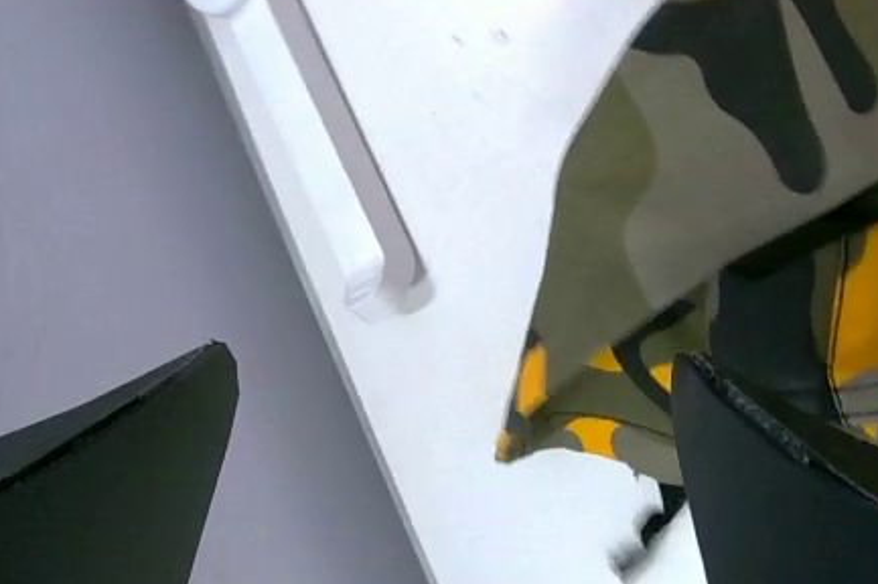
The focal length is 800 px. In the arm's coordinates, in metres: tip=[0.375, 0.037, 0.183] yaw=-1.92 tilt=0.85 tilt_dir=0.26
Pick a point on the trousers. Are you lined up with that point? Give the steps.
Trousers: pixel (812, 23)
Going straight down, the gripper lands at: (677, 258)
Gap right in the picture: about 0.032 m
Gap up in the picture: about 0.070 m
Picture right, in the arm's axes = (cos(yaw), sin(yaw)) = (cos(-1.92), sin(-1.92)) = (-0.342, -0.940)
Picture up, in the arm's axes = (-sin(yaw), cos(yaw)) = (0.940, -0.342)
Move = gap right * picture right + gap up * picture up = 0.032 * (-0.342, -0.940) + 0.070 * (0.940, -0.342) = (0.055, -0.054) m
Goal = tip + move = (0.375, 0.037) + (0.055, -0.054) = (0.430, -0.017) m
Length of the move = sqrt(0.055^2 + (-0.054)^2) = 0.077 m
Lined up (within 0.02 m)? 0.077 >= 0.02, so no
